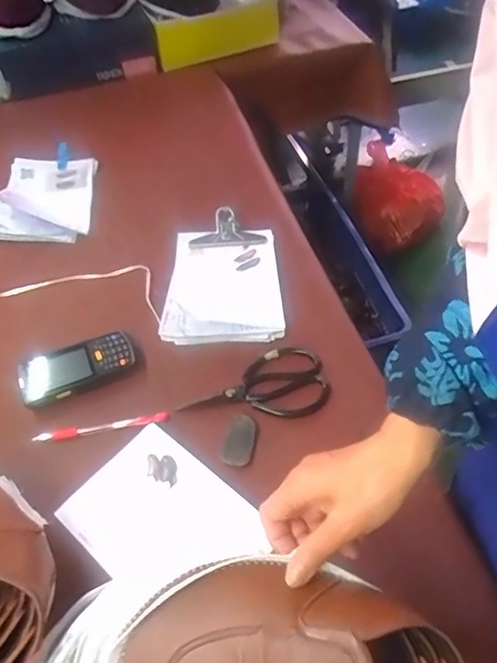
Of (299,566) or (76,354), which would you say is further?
(76,354)

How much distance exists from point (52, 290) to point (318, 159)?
1.96 metres

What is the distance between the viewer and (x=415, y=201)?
194.5cm

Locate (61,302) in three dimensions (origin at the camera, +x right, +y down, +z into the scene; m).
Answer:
(-0.284, -0.044, 0.844)

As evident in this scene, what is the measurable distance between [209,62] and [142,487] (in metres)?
1.14

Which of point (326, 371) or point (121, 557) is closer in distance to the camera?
point (121, 557)

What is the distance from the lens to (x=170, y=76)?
1385mm

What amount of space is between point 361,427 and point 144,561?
29.6 centimetres

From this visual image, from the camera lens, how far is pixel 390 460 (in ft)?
1.31

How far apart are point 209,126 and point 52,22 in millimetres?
425

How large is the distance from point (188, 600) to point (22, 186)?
909mm

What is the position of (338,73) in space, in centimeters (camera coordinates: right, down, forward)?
(26.8, -77.1, 165.3)

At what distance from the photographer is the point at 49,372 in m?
0.72

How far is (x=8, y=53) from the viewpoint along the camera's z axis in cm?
129.8

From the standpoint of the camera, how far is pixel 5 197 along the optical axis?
0.94m

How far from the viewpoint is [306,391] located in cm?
69.1

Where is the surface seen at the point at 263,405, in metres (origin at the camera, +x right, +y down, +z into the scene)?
(0.019, 0.092, 0.690)

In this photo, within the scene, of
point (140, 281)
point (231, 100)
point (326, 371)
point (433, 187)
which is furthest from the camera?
point (433, 187)

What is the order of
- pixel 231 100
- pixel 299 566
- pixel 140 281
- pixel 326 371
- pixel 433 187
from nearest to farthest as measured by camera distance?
pixel 299 566
pixel 326 371
pixel 140 281
pixel 231 100
pixel 433 187

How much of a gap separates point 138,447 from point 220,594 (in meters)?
0.28

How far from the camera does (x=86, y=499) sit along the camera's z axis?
62.2cm

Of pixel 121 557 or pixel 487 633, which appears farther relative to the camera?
pixel 121 557

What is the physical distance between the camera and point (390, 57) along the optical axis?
2451 millimetres
